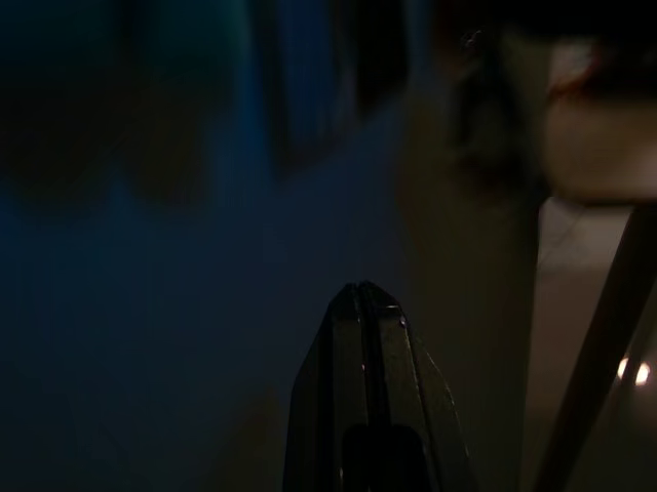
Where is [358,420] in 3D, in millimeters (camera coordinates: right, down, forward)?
(5, 30, 71)

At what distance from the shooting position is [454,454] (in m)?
0.065

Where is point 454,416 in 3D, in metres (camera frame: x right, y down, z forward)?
(0.022, 0.030, 0.072)

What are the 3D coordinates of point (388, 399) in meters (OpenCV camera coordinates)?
(0.011, 0.026, 0.072)

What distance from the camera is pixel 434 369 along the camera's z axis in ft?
0.253

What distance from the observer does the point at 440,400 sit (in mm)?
72

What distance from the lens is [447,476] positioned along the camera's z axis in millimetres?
62

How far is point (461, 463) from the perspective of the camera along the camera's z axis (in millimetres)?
66

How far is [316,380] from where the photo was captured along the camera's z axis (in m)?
0.079

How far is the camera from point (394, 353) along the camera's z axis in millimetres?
77

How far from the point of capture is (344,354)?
0.260 ft

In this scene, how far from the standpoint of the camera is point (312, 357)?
8.5cm
